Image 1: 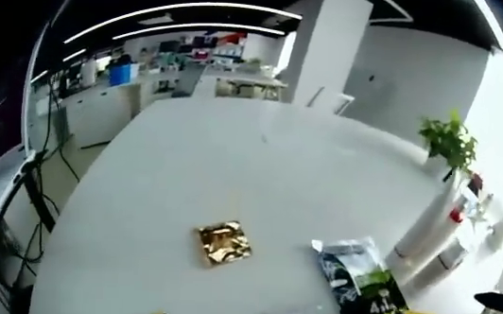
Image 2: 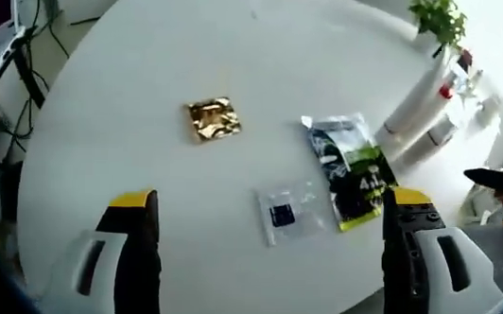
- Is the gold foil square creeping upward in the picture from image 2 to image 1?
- no
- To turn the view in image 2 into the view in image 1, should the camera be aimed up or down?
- up
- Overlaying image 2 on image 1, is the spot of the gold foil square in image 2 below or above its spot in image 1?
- above
